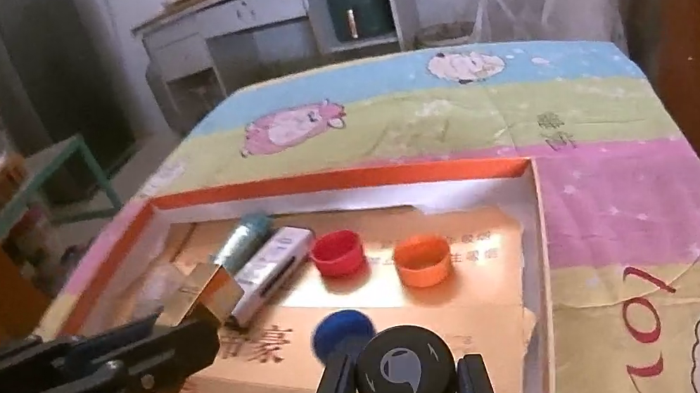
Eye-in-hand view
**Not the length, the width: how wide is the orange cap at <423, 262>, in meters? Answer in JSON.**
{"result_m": 0.029}

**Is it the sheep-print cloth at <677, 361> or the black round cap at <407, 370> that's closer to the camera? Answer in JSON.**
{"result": "black round cap"}

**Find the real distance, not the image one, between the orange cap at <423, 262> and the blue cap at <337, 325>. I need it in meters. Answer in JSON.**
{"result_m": 0.059}

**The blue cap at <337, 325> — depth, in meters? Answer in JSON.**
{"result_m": 0.198}

